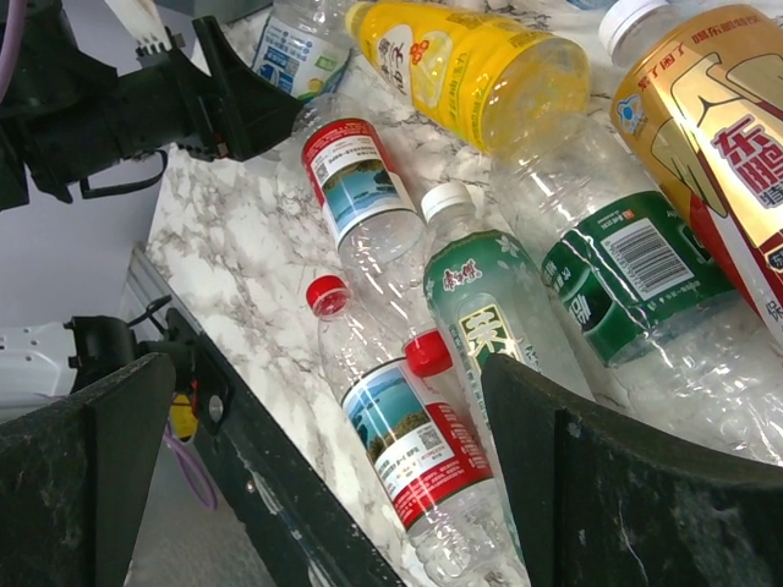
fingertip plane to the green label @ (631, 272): 6 centimetres.
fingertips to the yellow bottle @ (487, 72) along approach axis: 17 centimetres.
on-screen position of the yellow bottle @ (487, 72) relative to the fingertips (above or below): Above.
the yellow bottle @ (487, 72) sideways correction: 8 centimetres to the right.
